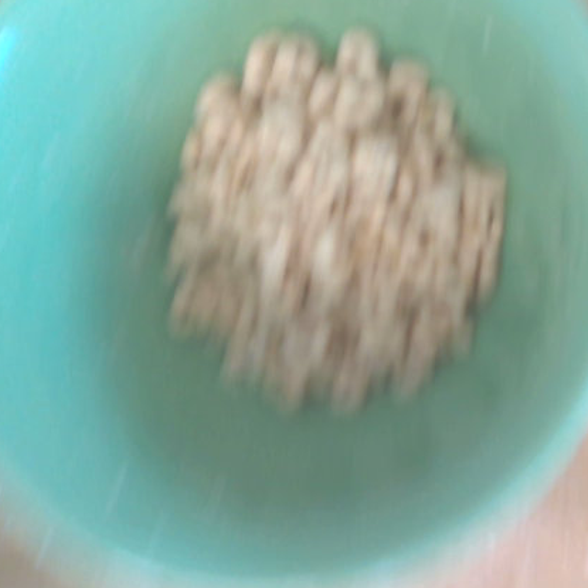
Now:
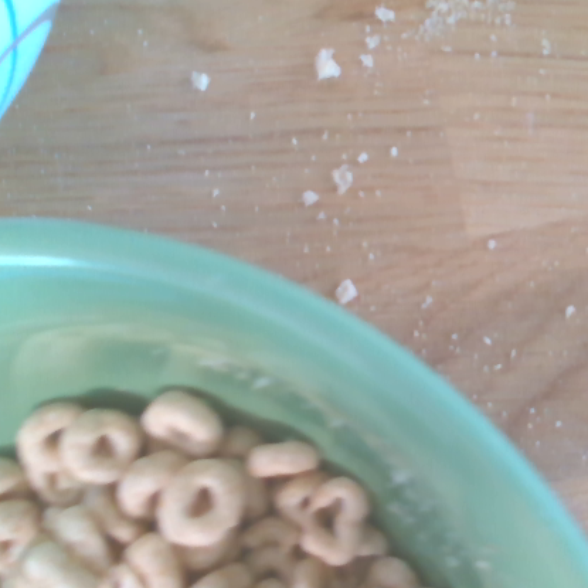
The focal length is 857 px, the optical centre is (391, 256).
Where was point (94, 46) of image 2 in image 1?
out of view
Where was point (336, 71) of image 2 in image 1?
out of view
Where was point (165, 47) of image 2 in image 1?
out of view
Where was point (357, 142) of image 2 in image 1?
out of view
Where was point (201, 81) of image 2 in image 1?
out of view
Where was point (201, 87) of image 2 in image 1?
out of view
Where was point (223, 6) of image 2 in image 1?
out of view
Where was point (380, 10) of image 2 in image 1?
out of view
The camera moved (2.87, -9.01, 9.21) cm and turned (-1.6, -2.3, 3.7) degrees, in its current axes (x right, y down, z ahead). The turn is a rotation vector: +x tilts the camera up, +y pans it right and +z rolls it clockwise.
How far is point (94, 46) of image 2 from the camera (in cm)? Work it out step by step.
Same point in image 1: out of view, so can't triangulate
Estimated depth ~ 18.1 cm
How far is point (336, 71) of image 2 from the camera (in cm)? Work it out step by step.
Same point in image 1: out of view, so can't triangulate
Estimated depth ~ 17.6 cm
